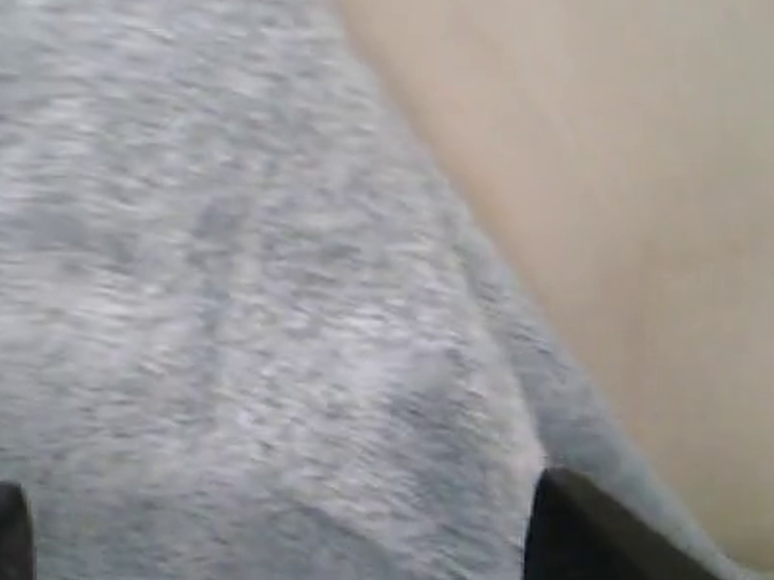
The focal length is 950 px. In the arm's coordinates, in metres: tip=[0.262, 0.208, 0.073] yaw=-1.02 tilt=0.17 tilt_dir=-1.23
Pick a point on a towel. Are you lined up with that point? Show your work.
Towel: at (49, 202)
Spot straight below the gripper: (210, 309)
Gap right in the image ≈ -0.030 m
Gap up in the image ≈ 0.023 m
Image right, in the arm's axes = (cos(yaw), sin(yaw)) = (cos(-1.02), sin(-1.02)) = (0.523, -0.852)
Image up, in the arm's axes = (-sin(yaw), cos(yaw)) = (0.852, 0.523)
Move = gap right × image right + gap up × image up = -0.030 × (0.523, -0.852) + 0.023 × (0.852, 0.523) = (0.004, 0.038) m
Goal = tip + move = (0.262, 0.208) + (0.004, 0.038) = (0.266, 0.246) m
Distance to move = √(0.004² + 0.038²) = 0.038 m
Lined up (within 0.02 m)? 0.038 ≥ 0.02, so no
